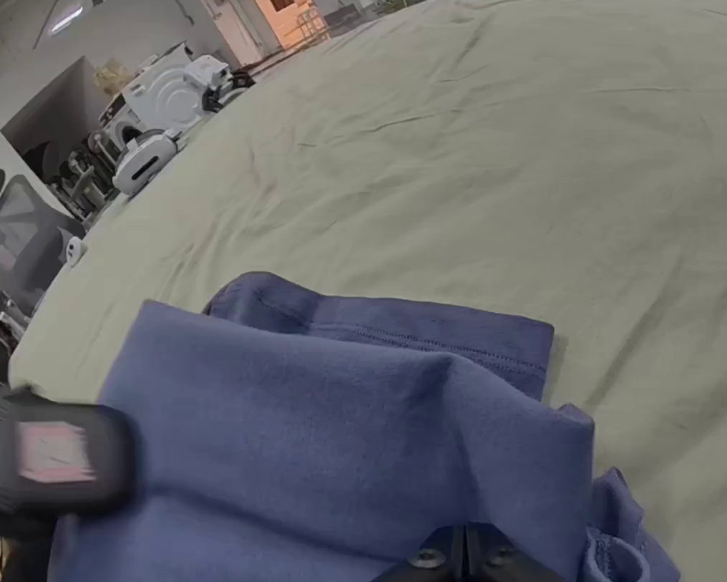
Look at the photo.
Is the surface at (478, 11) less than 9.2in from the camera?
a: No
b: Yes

a

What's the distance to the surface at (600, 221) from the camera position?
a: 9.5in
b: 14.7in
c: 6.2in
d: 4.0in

c

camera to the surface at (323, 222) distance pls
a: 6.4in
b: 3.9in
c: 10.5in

c

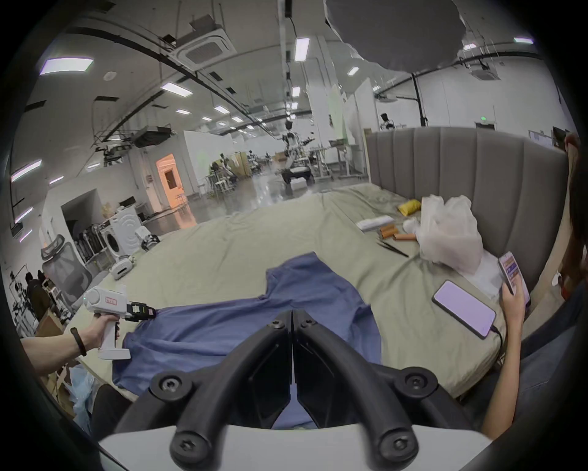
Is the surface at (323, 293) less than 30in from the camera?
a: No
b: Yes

b

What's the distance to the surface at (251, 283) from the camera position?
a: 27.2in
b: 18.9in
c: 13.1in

b

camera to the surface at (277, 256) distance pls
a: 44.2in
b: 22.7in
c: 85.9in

b

